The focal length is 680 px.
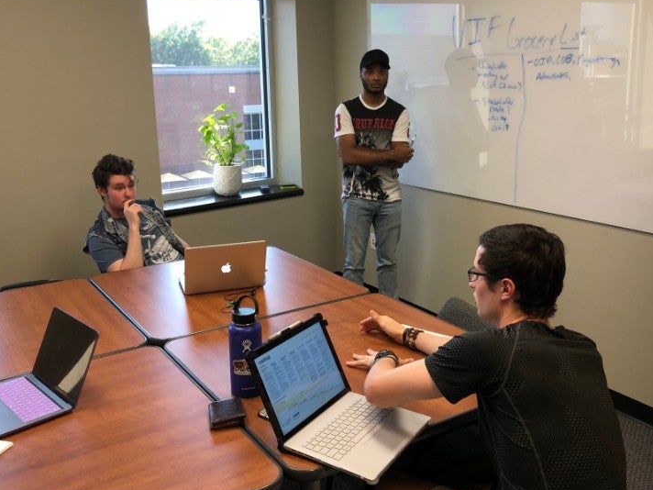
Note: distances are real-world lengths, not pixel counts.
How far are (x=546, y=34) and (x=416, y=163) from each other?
1205 millimetres

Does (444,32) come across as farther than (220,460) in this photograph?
Yes

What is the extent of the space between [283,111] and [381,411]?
3503 mm

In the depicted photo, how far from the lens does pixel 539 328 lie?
5.14ft

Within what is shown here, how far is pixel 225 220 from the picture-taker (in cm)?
457

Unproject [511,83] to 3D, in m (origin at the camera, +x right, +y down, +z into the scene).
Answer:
(0.97, -0.84, 3.54)

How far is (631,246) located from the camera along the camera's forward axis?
3.12 metres

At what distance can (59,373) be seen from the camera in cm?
192

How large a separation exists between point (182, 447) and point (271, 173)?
3635 millimetres

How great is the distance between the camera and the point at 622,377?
128 inches

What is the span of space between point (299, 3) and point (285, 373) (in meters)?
3.54

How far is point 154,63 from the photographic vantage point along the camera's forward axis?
14.3 feet

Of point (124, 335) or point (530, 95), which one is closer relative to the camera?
point (124, 335)

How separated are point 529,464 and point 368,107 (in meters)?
2.89

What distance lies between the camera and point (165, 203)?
4512 mm

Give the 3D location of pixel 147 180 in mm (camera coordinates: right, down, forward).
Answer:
(-1091, -394, 4167)

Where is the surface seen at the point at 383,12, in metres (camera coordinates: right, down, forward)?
(0.36, -1.48, 4.32)

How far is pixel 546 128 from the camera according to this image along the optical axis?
134 inches

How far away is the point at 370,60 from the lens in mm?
3966

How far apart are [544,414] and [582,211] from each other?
2.08m

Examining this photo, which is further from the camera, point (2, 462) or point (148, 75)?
point (148, 75)

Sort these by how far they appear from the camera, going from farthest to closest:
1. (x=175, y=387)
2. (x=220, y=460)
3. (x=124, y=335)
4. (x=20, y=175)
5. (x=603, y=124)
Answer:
1. (x=20, y=175)
2. (x=603, y=124)
3. (x=124, y=335)
4. (x=175, y=387)
5. (x=220, y=460)

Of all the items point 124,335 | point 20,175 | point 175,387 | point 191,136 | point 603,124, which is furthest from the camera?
point 191,136
